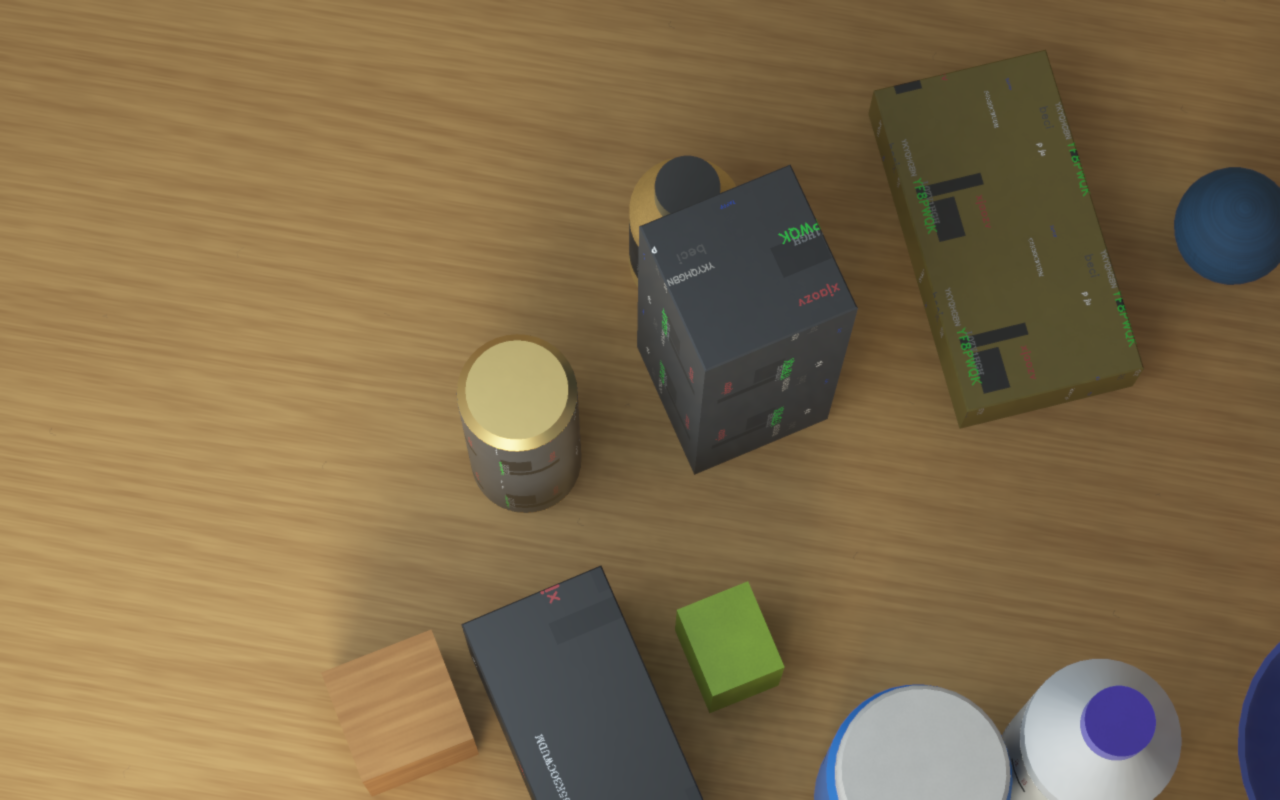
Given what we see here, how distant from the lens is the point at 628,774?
1.298m

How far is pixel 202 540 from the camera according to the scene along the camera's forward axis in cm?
140.2

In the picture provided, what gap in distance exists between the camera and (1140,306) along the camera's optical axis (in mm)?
1435

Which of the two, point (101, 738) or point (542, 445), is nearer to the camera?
point (542, 445)

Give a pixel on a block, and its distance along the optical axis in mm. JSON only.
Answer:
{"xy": [728, 647], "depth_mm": 1338}

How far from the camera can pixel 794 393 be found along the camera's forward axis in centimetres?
133.6

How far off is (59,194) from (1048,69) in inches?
19.26

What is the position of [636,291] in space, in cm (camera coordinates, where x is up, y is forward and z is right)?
(5.3, 143.5, -0.2)

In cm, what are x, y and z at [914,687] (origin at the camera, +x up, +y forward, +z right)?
(-12.5, 127.6, 11.9)

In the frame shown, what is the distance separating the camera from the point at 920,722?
1271 mm

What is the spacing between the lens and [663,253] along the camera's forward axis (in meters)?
1.240

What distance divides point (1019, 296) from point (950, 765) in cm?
25.1

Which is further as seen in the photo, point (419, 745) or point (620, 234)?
point (620, 234)

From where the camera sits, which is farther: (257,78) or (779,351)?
(257,78)

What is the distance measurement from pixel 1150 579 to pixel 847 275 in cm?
20.8

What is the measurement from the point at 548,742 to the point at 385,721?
7.9cm

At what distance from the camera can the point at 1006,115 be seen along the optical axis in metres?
1.423

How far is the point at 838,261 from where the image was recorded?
1.439 meters
